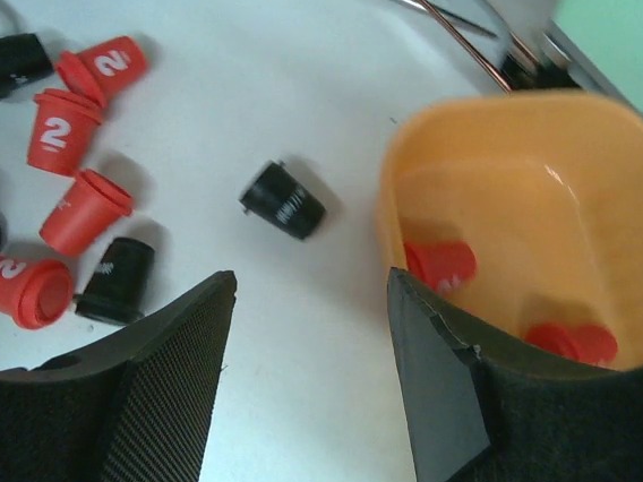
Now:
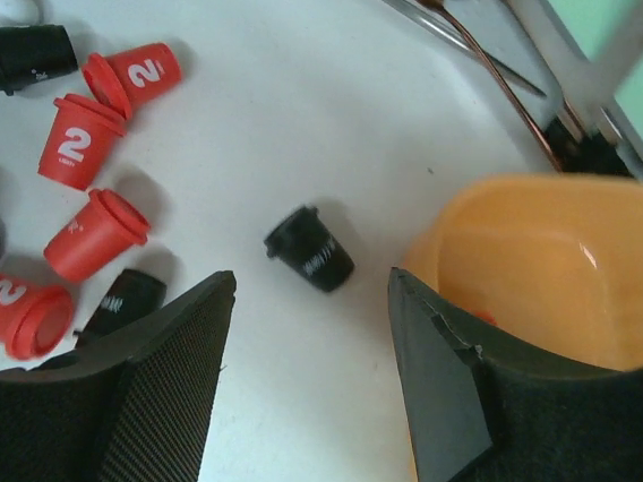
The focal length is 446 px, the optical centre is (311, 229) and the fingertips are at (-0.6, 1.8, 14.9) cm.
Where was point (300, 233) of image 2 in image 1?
[267, 184]
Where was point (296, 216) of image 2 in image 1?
[264, 171]
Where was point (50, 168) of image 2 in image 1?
[37, 157]
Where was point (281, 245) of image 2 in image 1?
[254, 200]
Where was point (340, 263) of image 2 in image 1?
[311, 208]
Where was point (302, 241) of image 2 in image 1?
[273, 194]
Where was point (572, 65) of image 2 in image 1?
out of view
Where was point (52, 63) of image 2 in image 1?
[30, 68]
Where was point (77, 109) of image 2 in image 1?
[54, 100]
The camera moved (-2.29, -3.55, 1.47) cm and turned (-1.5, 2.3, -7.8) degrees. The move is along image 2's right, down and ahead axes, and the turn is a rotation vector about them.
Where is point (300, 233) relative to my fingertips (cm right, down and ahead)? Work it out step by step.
Match in image 1: (267, 184)
Lens distortion: small
With the camera's turn undone = (267, 184) rotated by (1.5, -2.3, 7.8) degrees = (256, 165)
Parallax in y = 165 − 233 = -68 px
Pixels from centre = 165 − 229 = -64 px
Depth = (focal length × move down − pixels from centre × move ahead) ÷ parallax = (446 × (-3.55) − (-64) × 1.47) ÷ (-68) = (-1583.3 − (-94.08)) ÷ (-68) = -1489.22 ÷ (-68) = 21.9 cm
Right of the camera = (x − centre x) × depth ÷ focal length = (300 − 311) × 21.9 ÷ 446 = -0.5 cm
Down from the camera = (y − centre y) × depth ÷ focal length = (233 − 229) × 21.9 ÷ 446 = 0.2 cm
From the fingertips = (right, down, depth) − fingertips = (-0.5, 0.2, 21.9) − (-0.6, 1.8, 14.9) = (0.1, -1.6, 7.0) cm
Between the fingers? no
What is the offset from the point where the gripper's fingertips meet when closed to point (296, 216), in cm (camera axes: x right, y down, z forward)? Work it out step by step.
Match in image 1: (264, 171)
Lens distortion: small
With the camera's turn undone = (264, 171) rotated by (1.5, -2.3, 7.8) degrees = (255, 152)
Parallax in y = 152 − 216 = -64 px
Pixels from centre = 152 − 229 = -77 px
Depth = (focal length × move down − pixels from centre × move ahead) ÷ parallax = (446 × (-3.55) − (-77) × 1.47) ÷ (-64) = (-1583.3 − (-113.19)) ÷ (-64) = -1470.11 ÷ (-64) = 23.0 cm
Right of the camera = (x − centre x) × depth ÷ focal length = (296 − 311) × 23.0 ÷ 446 = -0.8 cm
Down from the camera = (y − centre y) × depth ÷ focal length = (216 − 229) × 23.0 ÷ 446 = -0.7 cm
From the fingertips = (right, down, depth) − fingertips = (-0.8, -0.7, 23.0) − (-0.6, 1.8, 14.9) = (-0.2, -2.5, 8.1) cm
Between the fingers? no
